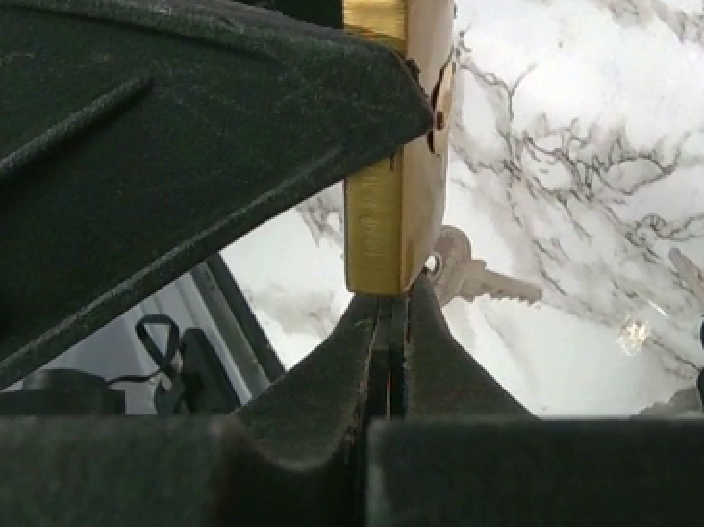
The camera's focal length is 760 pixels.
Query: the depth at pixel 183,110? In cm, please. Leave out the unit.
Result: 9.8
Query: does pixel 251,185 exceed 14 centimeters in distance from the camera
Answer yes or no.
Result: No.
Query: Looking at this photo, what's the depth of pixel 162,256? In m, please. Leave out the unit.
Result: 0.108
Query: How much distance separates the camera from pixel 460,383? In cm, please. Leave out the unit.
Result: 9.1
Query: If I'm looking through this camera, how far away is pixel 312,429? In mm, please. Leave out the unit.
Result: 78
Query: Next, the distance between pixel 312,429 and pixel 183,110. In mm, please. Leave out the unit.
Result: 45
